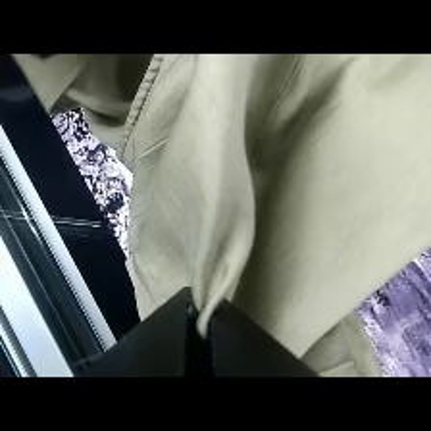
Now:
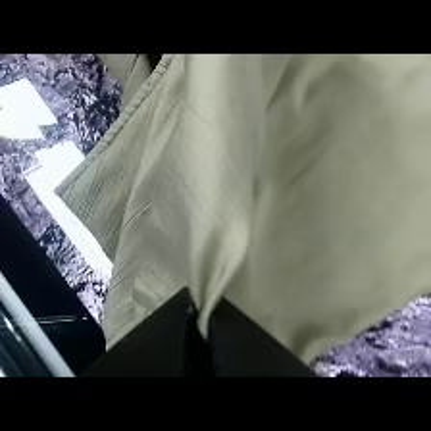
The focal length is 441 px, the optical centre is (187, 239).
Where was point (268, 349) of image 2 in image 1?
on the gripper
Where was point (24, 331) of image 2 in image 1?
[36, 227]
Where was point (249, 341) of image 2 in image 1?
on the gripper
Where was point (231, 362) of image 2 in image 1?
on the gripper
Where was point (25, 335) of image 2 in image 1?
[38, 231]
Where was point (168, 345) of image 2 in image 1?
on the gripper
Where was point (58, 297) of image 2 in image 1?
[74, 198]
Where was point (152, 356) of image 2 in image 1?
on the gripper
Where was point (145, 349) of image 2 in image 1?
on the gripper
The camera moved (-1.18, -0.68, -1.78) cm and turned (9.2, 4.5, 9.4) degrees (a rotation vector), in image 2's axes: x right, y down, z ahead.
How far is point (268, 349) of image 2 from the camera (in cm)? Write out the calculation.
Match in image 1: it moves with the camera, so can't triangulate
Depth ≈ 11.3 cm
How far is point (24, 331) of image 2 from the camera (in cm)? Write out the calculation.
Match in image 1: (36, 227)
Lens distortion: small
Corrected for the turn = (36, 227) rotated by (-9.2, -4.5, -9.4) degrees = (0, 328)
Disparity in x = 0 − 24 = -24 px
Pixels from centre = 0 − 187 = -187 px
Depth = (focal length × move right − pixels from centre × move ahead) / disparity = (441 × (-1.18) − (-187) × (-1.78)) / (-24) = (-520.38 − 332.86) / (-24) = -853.24 / (-24) = 35.6 cm
